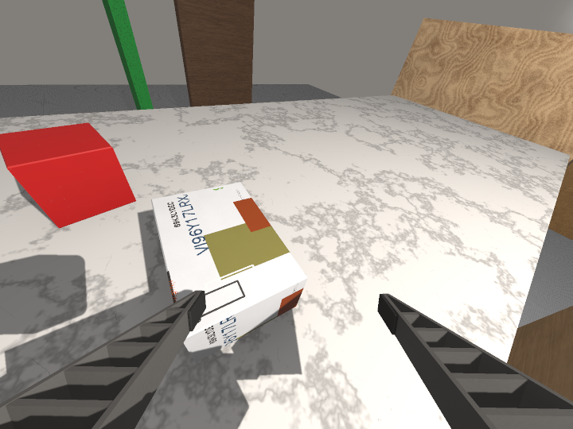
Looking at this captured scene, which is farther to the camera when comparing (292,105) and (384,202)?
(292,105)

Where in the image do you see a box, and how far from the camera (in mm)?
(225, 263), 130 mm

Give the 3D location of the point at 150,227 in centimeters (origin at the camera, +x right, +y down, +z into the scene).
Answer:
(-12.9, 1.2, 19.7)

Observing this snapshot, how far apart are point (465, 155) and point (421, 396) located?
1.741 ft

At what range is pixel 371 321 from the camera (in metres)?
0.16

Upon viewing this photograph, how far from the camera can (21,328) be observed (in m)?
0.13

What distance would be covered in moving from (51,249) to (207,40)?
203.6 centimetres

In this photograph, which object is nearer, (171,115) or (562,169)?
(171,115)

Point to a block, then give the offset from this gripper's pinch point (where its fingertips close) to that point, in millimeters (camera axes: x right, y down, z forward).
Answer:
(67, 171), offset (-177, -78, 61)

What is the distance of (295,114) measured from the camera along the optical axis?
50.9 cm

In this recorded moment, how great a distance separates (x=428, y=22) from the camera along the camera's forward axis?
0.74m

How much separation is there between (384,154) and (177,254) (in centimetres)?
40.7

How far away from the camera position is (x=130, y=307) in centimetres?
14.4

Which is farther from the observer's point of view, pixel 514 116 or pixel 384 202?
pixel 514 116

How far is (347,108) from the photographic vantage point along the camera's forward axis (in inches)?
24.59

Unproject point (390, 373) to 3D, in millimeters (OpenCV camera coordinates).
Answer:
(69, 106, 137)

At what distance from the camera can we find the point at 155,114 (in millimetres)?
390

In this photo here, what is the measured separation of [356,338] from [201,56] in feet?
7.01

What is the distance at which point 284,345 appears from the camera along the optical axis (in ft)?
0.46
